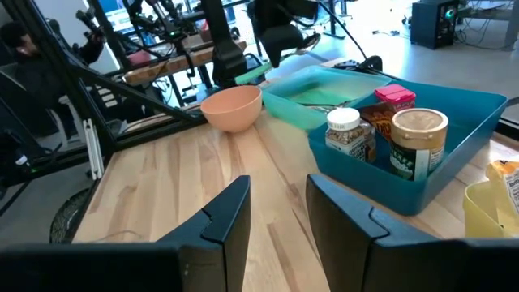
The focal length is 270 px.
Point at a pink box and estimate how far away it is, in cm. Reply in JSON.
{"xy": [395, 95], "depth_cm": 43.6}
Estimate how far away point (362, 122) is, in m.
0.374
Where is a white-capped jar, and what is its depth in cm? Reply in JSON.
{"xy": [344, 134], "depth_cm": 36.3}
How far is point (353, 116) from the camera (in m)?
0.360
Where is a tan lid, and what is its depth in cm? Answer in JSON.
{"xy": [418, 142], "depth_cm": 29.9}
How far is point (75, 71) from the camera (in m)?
0.593
